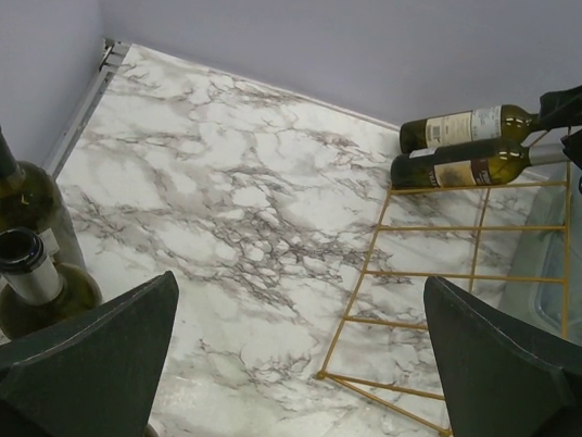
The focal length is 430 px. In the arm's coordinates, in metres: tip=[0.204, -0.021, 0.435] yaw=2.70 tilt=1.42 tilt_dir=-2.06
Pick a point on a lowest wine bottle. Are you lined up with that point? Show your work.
Lowest wine bottle: at (47, 291)
Where the gripper would land, going straight down: (195, 423)
Error right in the image ≈ -0.130 m
Error up in the image ≈ 0.055 m
Image right, in the arm's axes = (cos(yaw), sin(yaw)) = (cos(2.70), sin(2.70)) = (-0.904, 0.427)
Image up, in the arm's axes = (-sin(yaw), cos(yaw)) = (-0.427, -0.904)
Move = error right * image right + error up * image up = -0.130 * (-0.904, 0.427) + 0.055 * (-0.427, -0.904) = (0.094, -0.105) m
Target = tip + move = (0.204, -0.021) + (0.094, -0.105) = (0.298, -0.126) m
Distance to move = sqrt(0.094^2 + (-0.105)^2) = 0.141 m
Lined up (within 0.02 m)? 0.141 >= 0.02, so no
